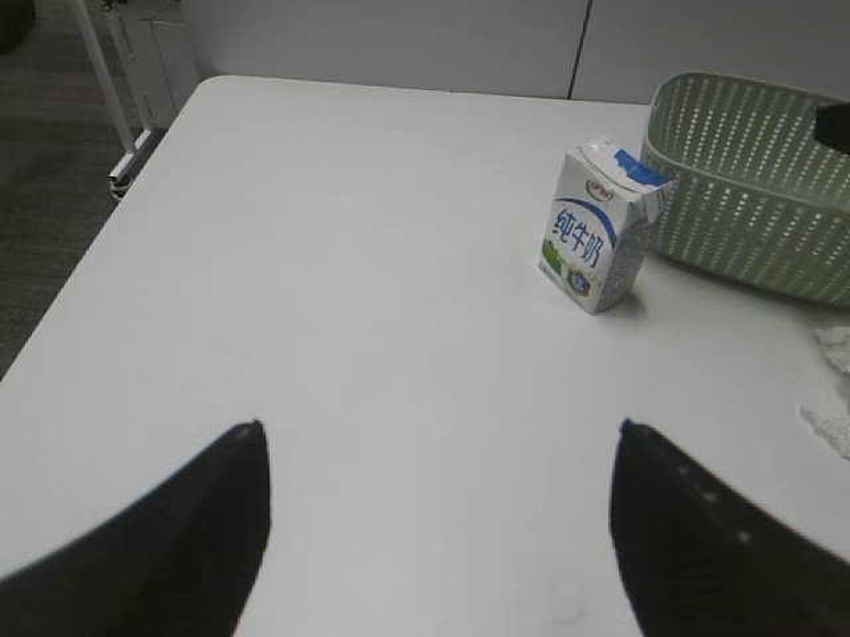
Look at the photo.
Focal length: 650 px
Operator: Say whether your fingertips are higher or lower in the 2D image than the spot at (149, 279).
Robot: The fingertips are lower in the 2D image.
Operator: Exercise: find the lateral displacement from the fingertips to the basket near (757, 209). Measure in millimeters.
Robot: 218 millimeters right.
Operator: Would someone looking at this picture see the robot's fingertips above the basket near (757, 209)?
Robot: No.
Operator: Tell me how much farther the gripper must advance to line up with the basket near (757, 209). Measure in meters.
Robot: I'd say 0.338 meters.
